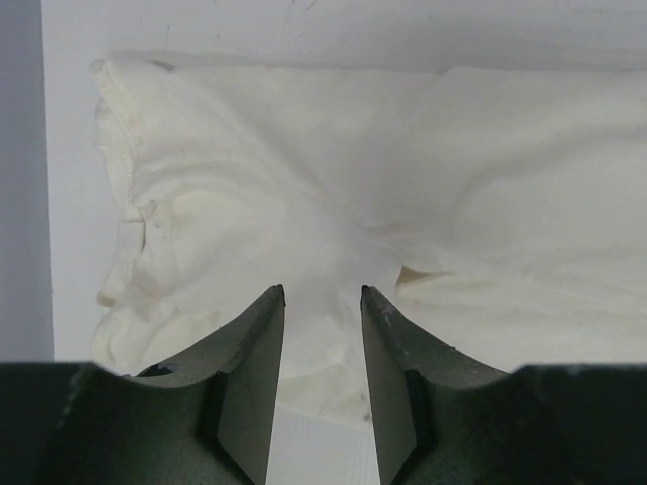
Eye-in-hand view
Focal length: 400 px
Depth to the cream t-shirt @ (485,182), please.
8.4 in
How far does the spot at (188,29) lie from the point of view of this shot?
11.2 in
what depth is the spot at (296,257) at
10.8 in
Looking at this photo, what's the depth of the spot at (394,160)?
9.2 in
